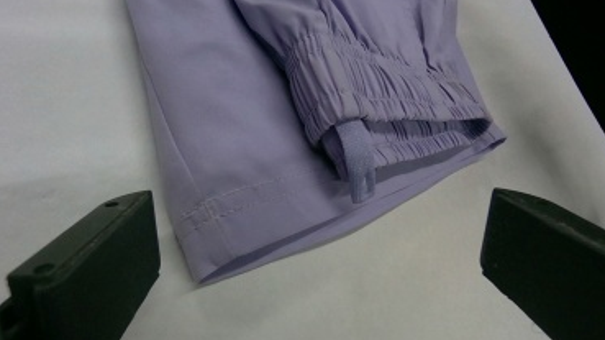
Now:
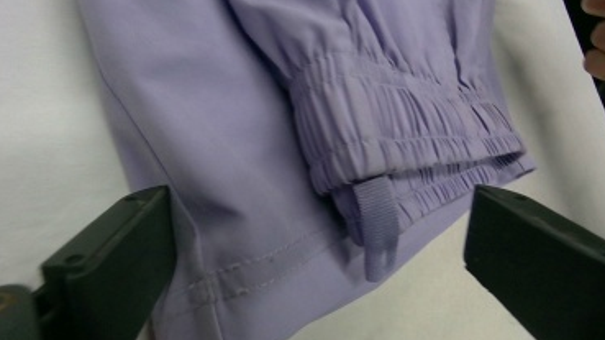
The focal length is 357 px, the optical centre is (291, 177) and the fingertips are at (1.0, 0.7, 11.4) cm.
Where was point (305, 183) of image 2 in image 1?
[301, 138]
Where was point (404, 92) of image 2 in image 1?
[374, 66]
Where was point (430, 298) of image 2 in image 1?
[418, 244]
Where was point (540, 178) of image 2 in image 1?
[517, 153]
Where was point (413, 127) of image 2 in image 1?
[383, 90]
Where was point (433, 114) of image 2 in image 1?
[401, 83]
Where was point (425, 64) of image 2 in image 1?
[394, 50]
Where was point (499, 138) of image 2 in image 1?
[464, 107]
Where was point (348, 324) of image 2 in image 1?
[343, 255]
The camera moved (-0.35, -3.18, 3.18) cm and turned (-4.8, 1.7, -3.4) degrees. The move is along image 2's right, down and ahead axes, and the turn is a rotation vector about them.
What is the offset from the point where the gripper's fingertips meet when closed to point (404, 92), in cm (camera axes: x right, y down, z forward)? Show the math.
In image 1: (374, 66)
Lens distortion: small
Corrected for the turn = (374, 66) rotated by (4.8, -1.7, 3.4) degrees = (373, 38)
Shift in y = 38 - 92 = -54 px
Pixels from centre = 38 - 177 = -139 px
Depth = (focal length · move down - pixels from centre · move ahead) / shift = (357 · (-3.18) - (-139) · 3.18) / (-54) = (-1135.26 - (-442.02)) / (-54) = -693.24 / (-54) = 12.8 cm
Right of the camera = (x - centre x) · depth / focal length = (404 - 291) · 12.8 / 357 = 4.1 cm
Down from the camera = (y - centre y) · depth / focal length = (92 - 177) · 12.8 / 357 = -3.0 cm
From the fingertips = (right, down, depth) - fingertips = (4.1, -3.0, 12.8) - (1.0, 0.7, 11.4) = (3.1, -3.7, 1.4) cm
Would closing now pinch that exact spot? no
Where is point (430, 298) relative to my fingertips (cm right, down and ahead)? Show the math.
In image 1: (418, 244)
Lens distortion: small
Corrected for the turn = (418, 244) rotated by (4.8, -1.7, 3.4) degrees = (401, 220)
Shift in y = 220 - 298 = -78 px
Pixels from centre = 220 - 177 = 43 px
Depth = (focal length · move down - pixels from centre · move ahead) / shift = (357 · (-3.18) - 43 · 3.18) / (-78) = (-1135.26 - 136.74) / (-78) = -1272 / (-78) = 16.3 cm
Right of the camera = (x - centre x) · depth / focal length = (430 - 291) · 16.3 / 357 = 6.3 cm
Down from the camera = (y - centre y) · depth / focal length = (298 - 177) · 16.3 / 357 = 5.5 cm
From the fingertips = (right, down, depth) - fingertips = (6.3, 5.5, 16.3) - (1.0, 0.7, 11.4) = (5.3, 4.8, 4.9) cm
Would closing now pinch that exact spot? no
